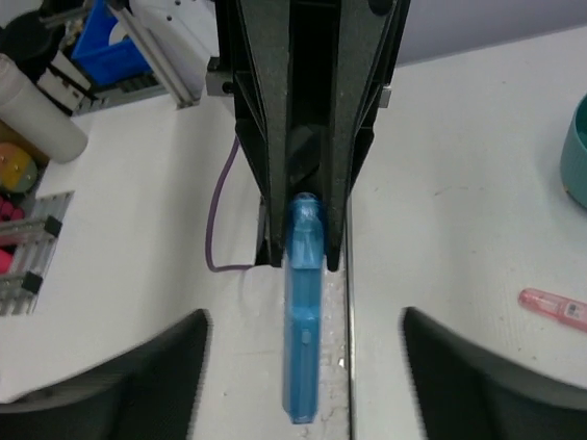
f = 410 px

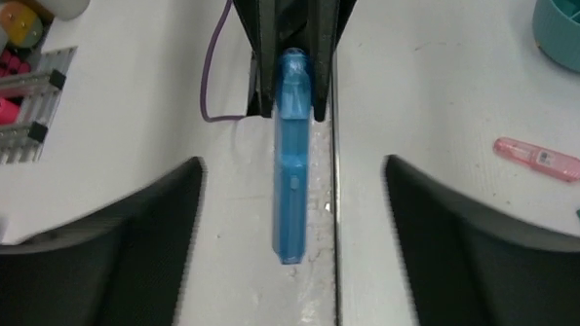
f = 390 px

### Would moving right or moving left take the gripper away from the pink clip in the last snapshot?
left

